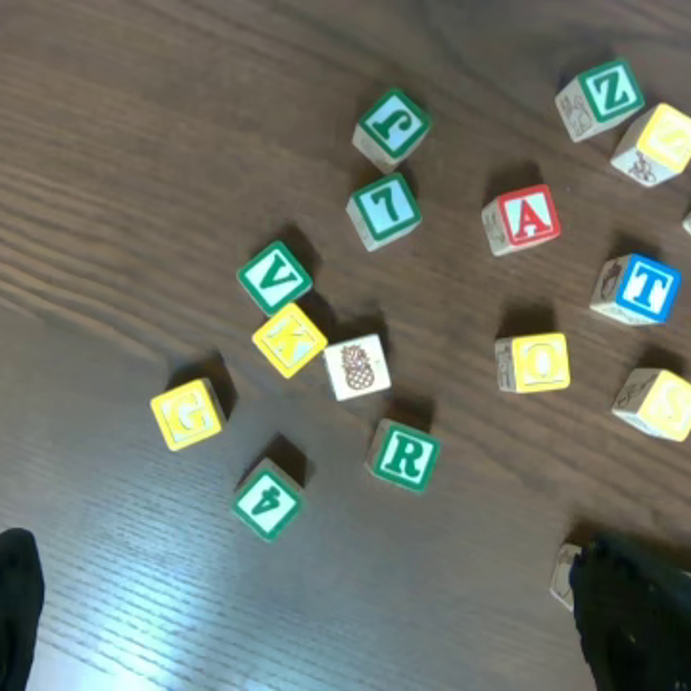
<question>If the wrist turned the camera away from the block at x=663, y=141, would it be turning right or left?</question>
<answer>left</answer>
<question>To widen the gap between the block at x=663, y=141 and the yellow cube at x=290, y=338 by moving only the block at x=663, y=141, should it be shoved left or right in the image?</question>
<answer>right</answer>
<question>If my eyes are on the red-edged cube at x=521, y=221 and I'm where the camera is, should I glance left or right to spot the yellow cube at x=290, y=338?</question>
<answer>left</answer>
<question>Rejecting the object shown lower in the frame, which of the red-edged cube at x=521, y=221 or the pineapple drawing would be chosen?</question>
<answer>the red-edged cube</answer>
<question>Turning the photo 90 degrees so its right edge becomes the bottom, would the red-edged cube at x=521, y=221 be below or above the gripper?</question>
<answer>below</answer>
